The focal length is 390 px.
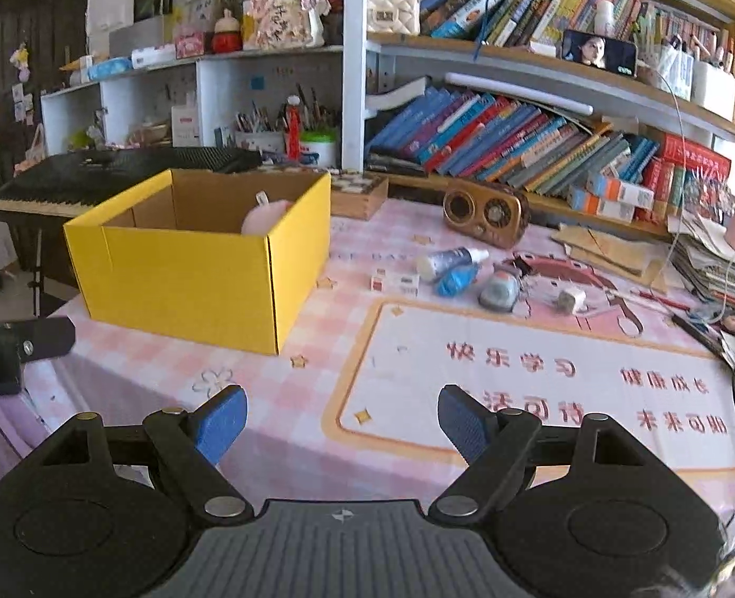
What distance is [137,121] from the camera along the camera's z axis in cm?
103.7

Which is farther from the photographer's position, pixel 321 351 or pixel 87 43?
pixel 87 43

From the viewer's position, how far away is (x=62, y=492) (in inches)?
1.84

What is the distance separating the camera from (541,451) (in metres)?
0.084

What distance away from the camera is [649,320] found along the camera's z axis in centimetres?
44.3

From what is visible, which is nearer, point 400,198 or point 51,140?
point 400,198

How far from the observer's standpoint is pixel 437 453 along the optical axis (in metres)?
0.273

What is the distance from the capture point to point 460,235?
0.626 meters

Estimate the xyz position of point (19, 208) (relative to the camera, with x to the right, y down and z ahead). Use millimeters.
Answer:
(-887, -234, 701)

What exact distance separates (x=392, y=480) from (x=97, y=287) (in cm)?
34.0

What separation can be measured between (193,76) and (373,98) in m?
0.710

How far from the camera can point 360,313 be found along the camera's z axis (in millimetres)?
419

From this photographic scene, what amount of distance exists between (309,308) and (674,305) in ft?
1.787

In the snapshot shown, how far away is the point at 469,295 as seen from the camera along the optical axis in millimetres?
465

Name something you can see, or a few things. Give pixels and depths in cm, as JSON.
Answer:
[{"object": "blue bottle", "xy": [459, 279], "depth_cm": 44.2}]

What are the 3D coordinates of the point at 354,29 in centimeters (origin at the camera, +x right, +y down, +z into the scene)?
(-1.6, -50.0, 61.4)

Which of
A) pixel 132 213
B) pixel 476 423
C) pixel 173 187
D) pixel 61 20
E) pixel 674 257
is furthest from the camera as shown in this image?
pixel 61 20

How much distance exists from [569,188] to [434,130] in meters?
0.307
